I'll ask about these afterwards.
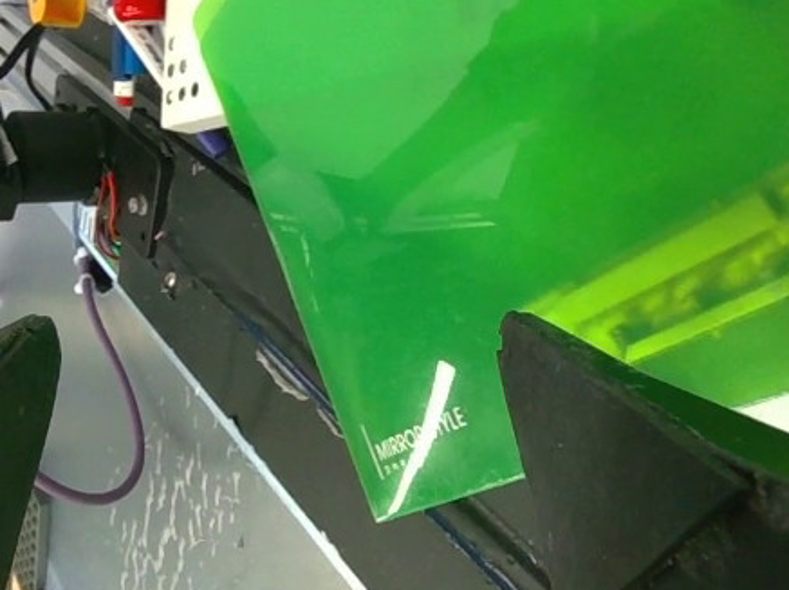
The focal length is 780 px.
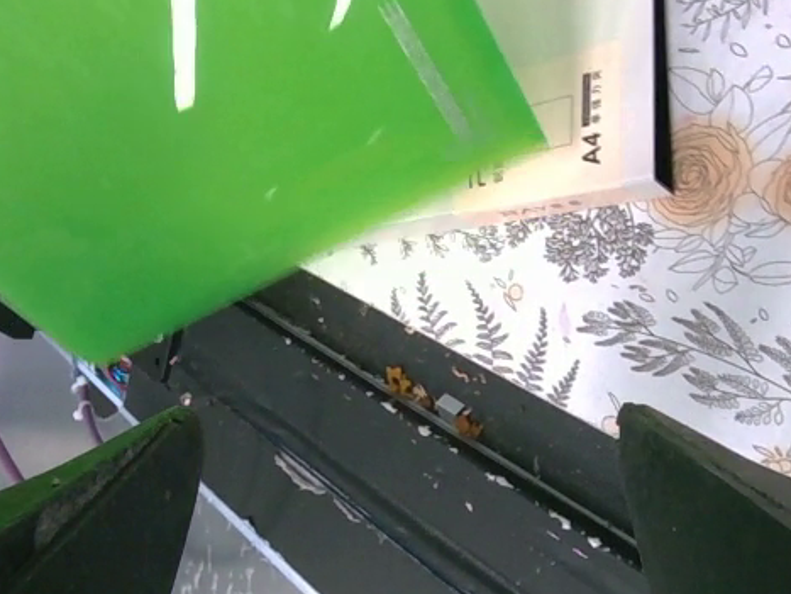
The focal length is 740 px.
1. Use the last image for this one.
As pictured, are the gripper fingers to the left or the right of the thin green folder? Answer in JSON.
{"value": "right"}
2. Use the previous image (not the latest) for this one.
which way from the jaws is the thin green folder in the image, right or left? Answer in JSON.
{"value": "right"}
